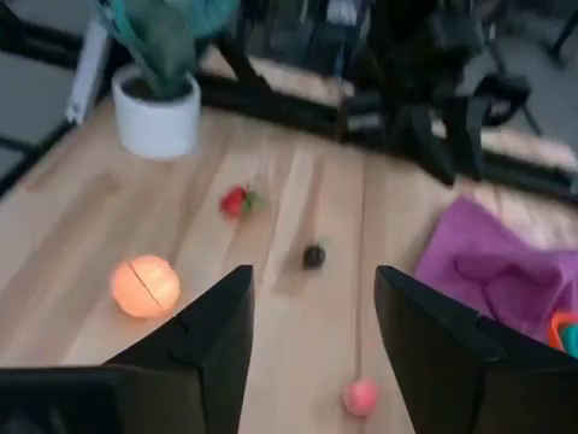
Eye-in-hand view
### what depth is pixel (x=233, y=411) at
8.2 centimetres

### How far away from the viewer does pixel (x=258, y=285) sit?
38.7 centimetres

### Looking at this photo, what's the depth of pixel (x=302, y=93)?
65.0 centimetres

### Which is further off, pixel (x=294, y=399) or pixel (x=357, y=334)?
pixel (x=357, y=334)

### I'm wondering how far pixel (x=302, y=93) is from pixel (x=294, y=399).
48.3 centimetres

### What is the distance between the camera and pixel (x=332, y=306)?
38.7 centimetres

